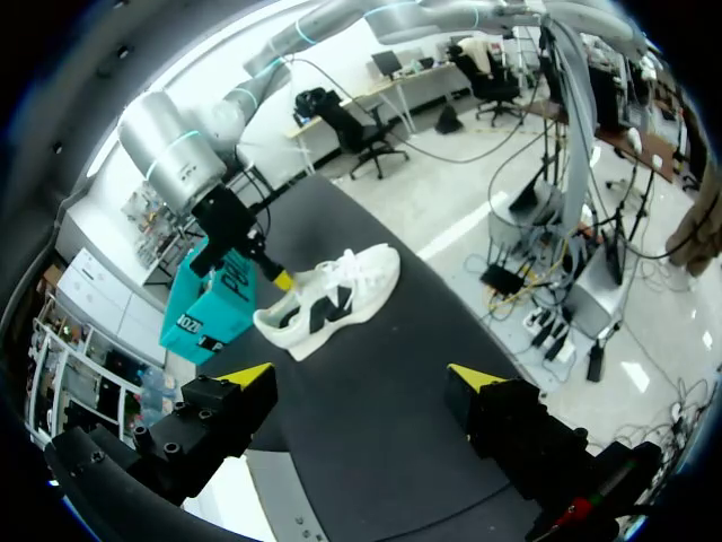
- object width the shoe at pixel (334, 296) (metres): 0.115
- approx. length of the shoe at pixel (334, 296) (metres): 0.274
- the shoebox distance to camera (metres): 0.484
